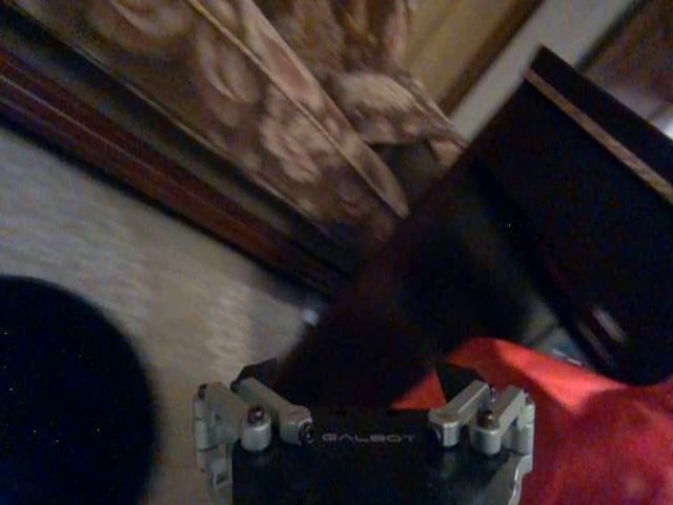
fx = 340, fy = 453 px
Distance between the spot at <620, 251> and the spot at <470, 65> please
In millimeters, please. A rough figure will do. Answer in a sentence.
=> It's about 2960 millimetres.
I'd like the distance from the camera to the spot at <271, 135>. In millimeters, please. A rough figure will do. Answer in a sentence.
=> The spot at <271, 135> sits about 775 millimetres away.
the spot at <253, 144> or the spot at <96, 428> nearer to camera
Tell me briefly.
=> The spot at <96, 428>, by the look of it.
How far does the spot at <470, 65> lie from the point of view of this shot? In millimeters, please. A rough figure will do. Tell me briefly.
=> 3017 millimetres or so.
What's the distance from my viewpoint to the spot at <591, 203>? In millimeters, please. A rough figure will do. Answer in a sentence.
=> The depth is 490 millimetres.
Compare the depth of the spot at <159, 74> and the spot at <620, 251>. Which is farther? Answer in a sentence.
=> The spot at <159, 74>, it's more distant.
